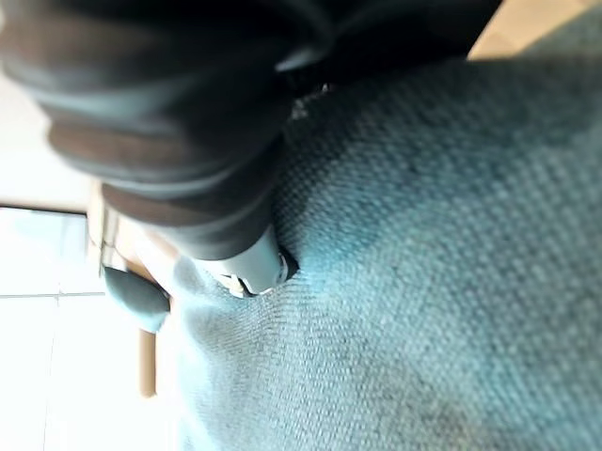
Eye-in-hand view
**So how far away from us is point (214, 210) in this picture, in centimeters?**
About 7.1 cm.

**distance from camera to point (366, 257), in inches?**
About 3.8 in.

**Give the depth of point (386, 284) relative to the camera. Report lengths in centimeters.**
About 9.3 cm.

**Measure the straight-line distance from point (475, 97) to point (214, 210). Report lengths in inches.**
About 2.7 in.

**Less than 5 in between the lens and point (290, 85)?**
Yes.

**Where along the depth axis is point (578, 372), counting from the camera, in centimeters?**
About 6.4 cm.

